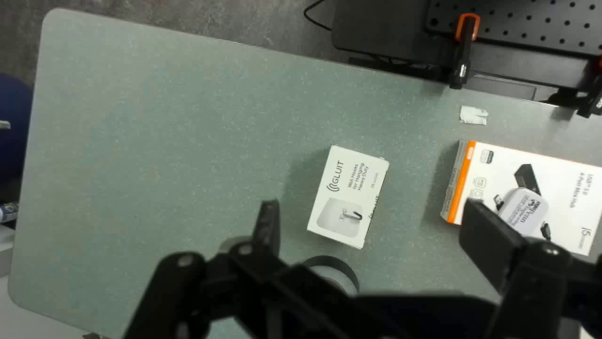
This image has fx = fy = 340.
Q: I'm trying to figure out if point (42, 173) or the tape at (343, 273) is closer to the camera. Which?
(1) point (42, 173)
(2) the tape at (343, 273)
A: (2)
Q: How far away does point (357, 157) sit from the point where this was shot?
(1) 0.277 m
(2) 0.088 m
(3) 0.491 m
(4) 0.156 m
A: (3)
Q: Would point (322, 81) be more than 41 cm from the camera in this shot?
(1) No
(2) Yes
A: (2)
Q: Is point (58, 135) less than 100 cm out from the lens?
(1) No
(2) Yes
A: (2)
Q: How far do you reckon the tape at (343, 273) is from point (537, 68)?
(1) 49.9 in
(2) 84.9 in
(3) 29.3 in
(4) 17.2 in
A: (4)
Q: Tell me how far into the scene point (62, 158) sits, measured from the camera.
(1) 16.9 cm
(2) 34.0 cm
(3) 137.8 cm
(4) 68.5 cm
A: (4)
